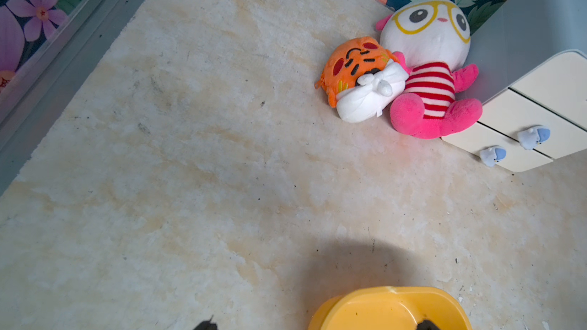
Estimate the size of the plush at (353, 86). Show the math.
Real size: about 9.1 cm
Edge pixels: (335, 107), (387, 50)
Size in pixels = sqrt((387 - 335)^2 + (107 - 50)^2) = 77 px
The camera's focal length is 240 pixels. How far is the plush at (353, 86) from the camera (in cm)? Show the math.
Depth = focal length * real size / size in pixels = 240 * 9.1 / 77 = 28.4 cm
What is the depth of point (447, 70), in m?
0.314
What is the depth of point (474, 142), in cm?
36.2
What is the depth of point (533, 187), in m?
0.423
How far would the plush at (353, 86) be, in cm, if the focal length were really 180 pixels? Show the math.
Depth = focal length * real size / size in pixels = 180 * 9.1 / 77 = 21.3 cm
